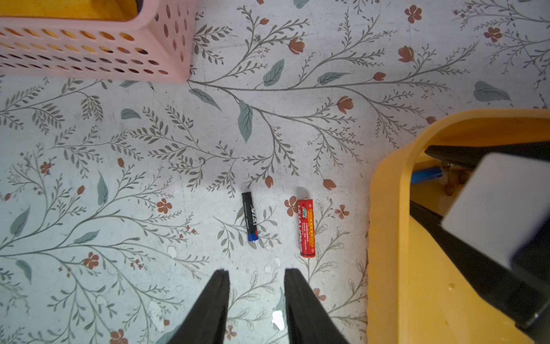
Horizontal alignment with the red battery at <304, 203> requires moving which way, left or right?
right
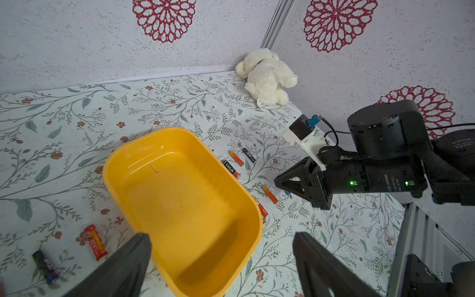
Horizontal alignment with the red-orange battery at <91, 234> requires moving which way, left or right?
left
